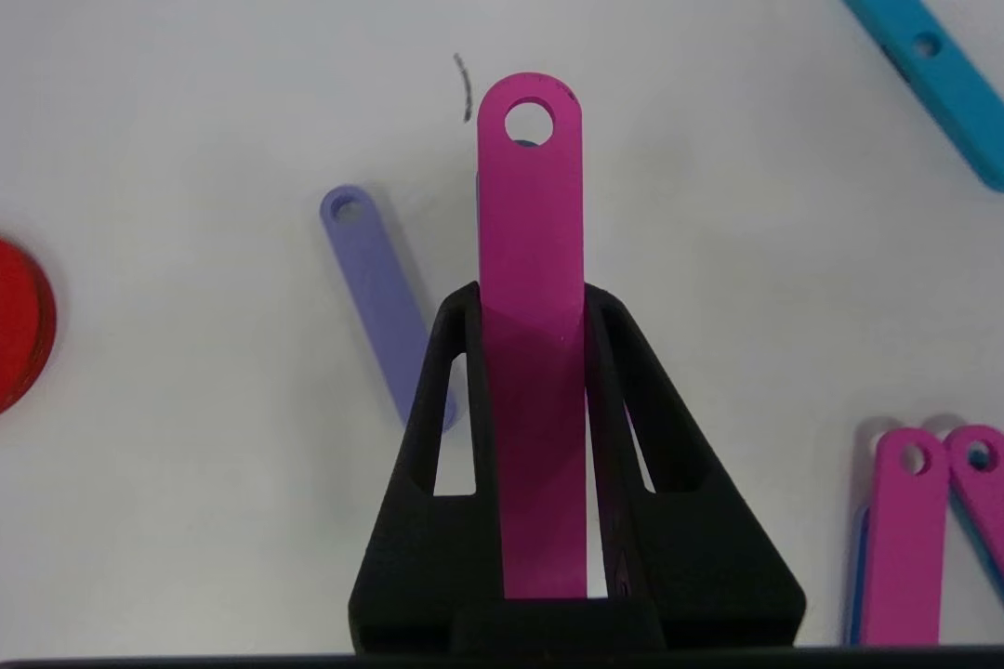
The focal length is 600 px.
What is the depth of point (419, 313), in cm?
19.1
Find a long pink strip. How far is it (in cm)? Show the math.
Pixel: (905, 540)
Edges: (869, 535), (943, 540)
Size in pixels = √((943 − 869)² + (540 − 535)²) = 74 px
True size ≈ 2.1 cm
Distance from the camera = focal length × true size / size in pixels = 600 × 2.1 / 74 = 17.0 cm
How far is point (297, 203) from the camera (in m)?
0.206
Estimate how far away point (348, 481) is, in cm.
18.7
